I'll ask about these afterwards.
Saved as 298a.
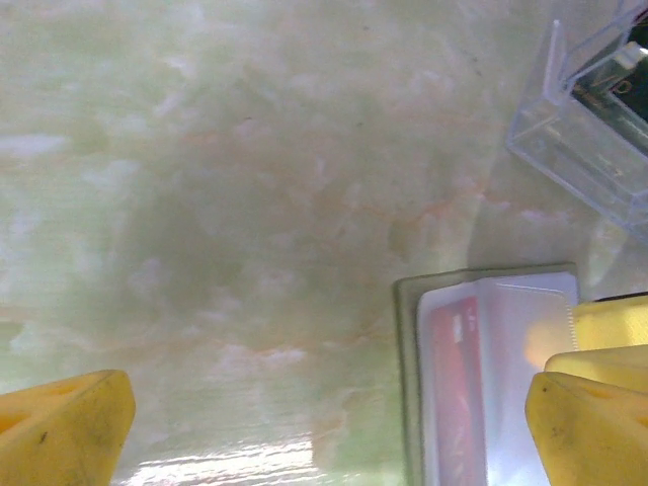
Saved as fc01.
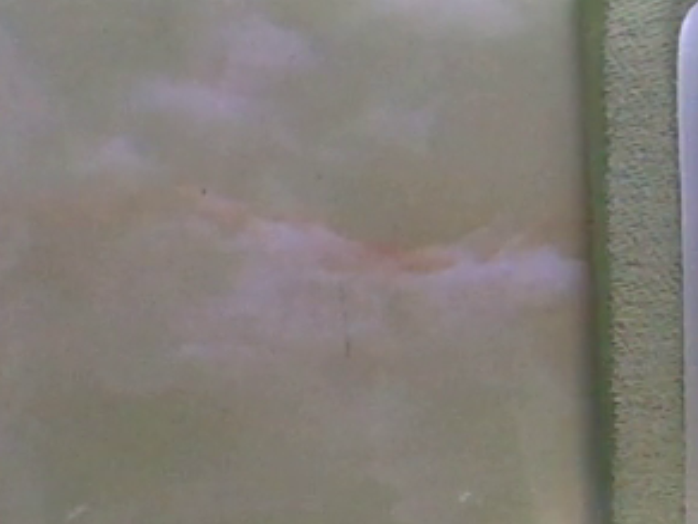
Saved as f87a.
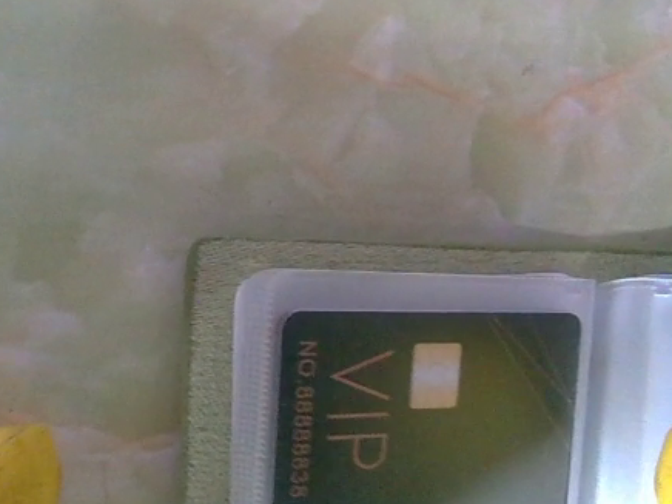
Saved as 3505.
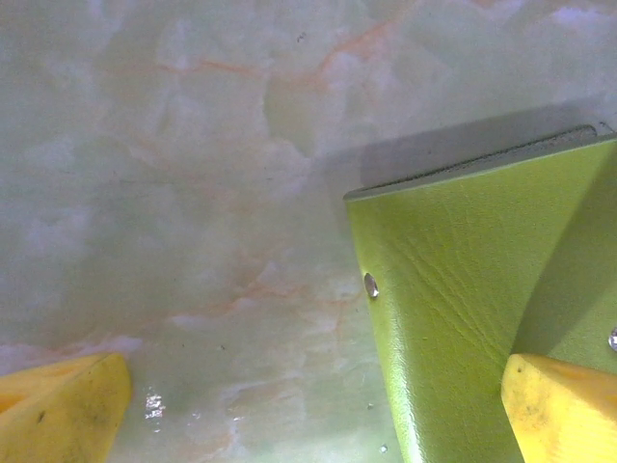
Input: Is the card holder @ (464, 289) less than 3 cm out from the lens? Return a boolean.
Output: false
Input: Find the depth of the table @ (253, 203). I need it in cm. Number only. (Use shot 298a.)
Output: 16.5
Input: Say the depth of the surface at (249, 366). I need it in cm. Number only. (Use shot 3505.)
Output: 9.9
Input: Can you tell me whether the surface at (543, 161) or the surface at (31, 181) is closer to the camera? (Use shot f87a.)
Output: surface at (31, 181)
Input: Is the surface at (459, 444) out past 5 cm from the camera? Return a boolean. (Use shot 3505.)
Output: true
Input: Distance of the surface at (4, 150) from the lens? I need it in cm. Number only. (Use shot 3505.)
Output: 8.6
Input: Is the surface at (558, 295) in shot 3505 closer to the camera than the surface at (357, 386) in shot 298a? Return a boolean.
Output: true
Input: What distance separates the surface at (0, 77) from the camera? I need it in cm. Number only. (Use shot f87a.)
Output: 9.0
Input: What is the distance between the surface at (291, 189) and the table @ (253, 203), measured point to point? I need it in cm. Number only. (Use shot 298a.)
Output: 1.7
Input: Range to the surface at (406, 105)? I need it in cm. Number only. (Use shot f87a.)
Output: 10.8
